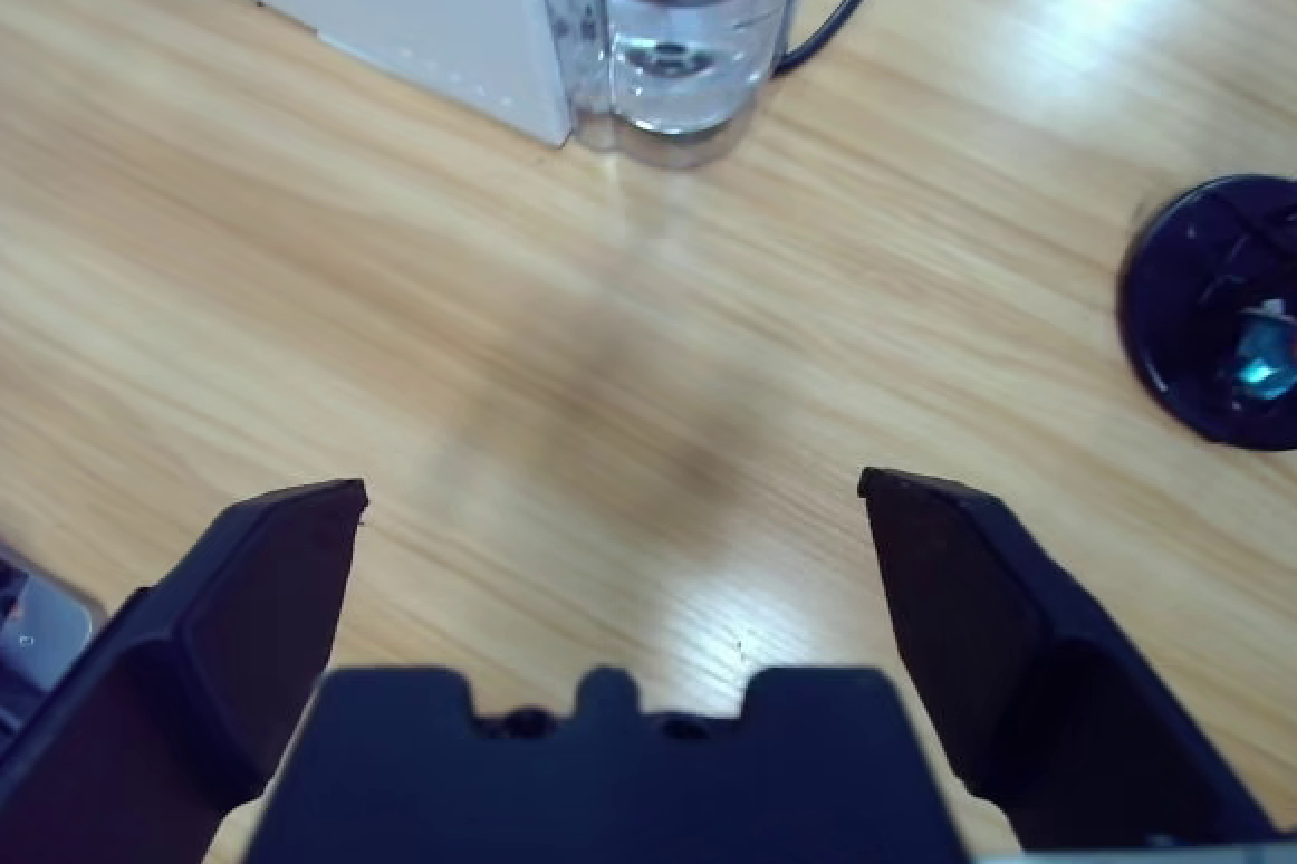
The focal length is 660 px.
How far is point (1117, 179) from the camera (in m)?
0.265
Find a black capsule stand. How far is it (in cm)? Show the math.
Location: (1226, 313)
Opposite edges: (1209, 181), (1209, 440)
Size in the image = 440 - 181 = 259 px
True size ≈ 10.1 cm
Distance = focal length · true size / size in the image = 660 · 10.1 / 259 = 25.7 cm
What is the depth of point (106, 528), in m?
0.292
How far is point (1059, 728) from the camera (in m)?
0.076
